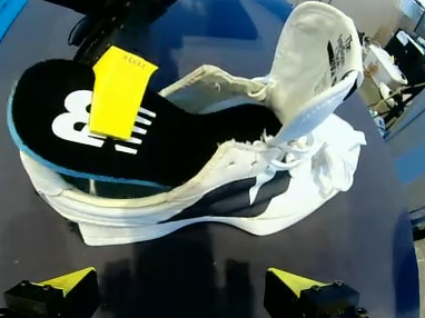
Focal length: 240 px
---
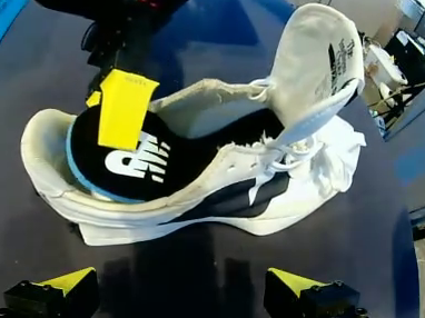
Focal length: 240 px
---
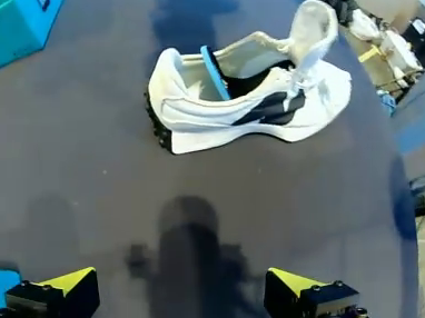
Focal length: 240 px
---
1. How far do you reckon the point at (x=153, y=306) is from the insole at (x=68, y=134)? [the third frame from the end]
It's about 0.157 meters.
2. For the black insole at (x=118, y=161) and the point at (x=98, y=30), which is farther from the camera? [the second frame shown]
the point at (x=98, y=30)
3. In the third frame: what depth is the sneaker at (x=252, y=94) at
Its depth is about 0.217 meters.
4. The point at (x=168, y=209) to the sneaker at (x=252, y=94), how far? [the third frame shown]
It's about 0.156 meters.
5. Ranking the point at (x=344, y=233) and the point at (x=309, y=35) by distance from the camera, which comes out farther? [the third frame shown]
The point at (x=344, y=233), I'd say.
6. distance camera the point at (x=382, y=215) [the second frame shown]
Estimated at 0.242 meters.
